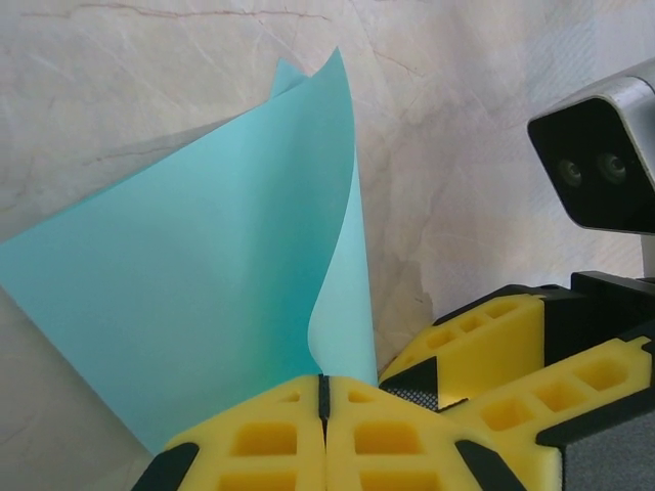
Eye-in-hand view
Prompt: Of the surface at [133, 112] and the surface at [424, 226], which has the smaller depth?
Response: surface at [133, 112]

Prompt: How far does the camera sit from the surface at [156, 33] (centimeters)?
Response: 8.1

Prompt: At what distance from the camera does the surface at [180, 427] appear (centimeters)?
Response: 8.7

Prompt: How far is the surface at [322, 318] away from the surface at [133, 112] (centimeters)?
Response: 6.3

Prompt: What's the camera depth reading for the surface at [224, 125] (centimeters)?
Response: 9.2

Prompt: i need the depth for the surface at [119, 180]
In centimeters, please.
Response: 7.8

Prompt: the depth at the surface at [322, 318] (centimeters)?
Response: 10.1

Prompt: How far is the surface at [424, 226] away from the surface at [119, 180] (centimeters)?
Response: 10.6

